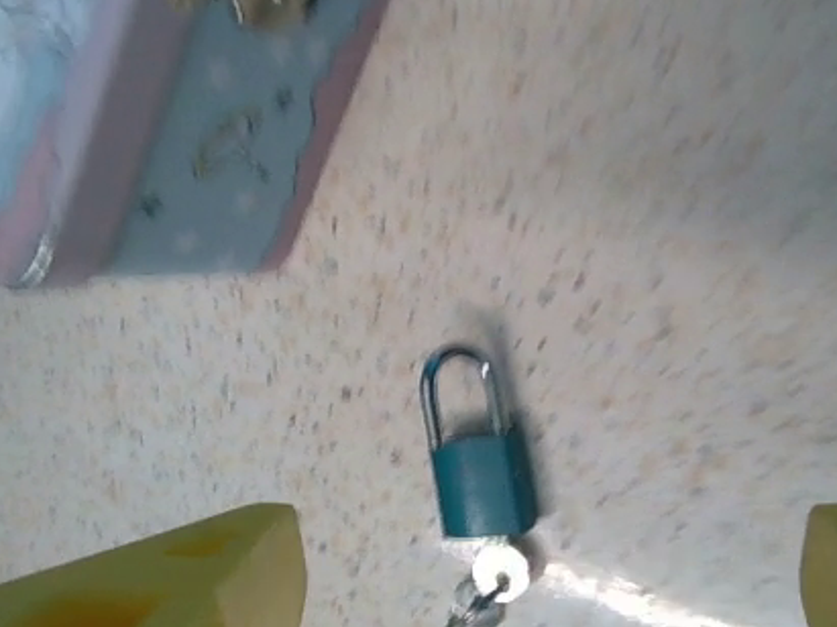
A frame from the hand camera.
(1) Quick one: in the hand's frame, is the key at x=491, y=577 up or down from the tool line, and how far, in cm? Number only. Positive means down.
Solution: 9.3
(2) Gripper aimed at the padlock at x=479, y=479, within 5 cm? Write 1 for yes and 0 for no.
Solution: 0
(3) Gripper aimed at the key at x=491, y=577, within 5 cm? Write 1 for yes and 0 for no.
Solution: 0
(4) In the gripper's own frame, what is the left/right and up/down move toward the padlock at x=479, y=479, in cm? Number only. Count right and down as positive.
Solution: -1.7, 6.4
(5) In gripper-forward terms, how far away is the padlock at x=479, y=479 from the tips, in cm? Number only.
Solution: 8.0
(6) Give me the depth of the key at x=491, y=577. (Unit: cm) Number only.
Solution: 20.3
